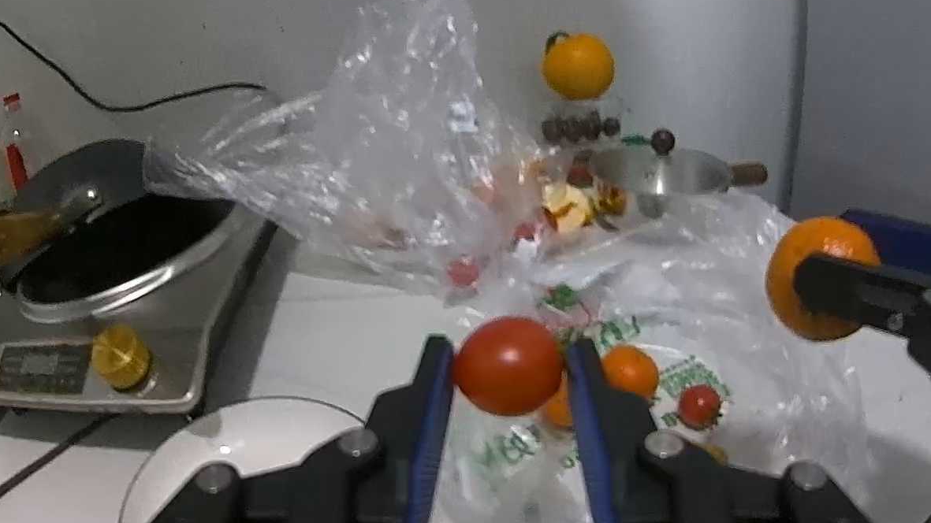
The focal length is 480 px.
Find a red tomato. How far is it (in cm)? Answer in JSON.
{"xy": [507, 369], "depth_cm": 11.0}
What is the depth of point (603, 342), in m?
0.361
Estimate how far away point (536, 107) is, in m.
0.671
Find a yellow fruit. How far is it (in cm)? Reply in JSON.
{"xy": [577, 66], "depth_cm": 59.5}
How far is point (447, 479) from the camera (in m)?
0.249
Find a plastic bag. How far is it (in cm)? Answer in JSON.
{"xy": [397, 169], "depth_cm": 40.4}
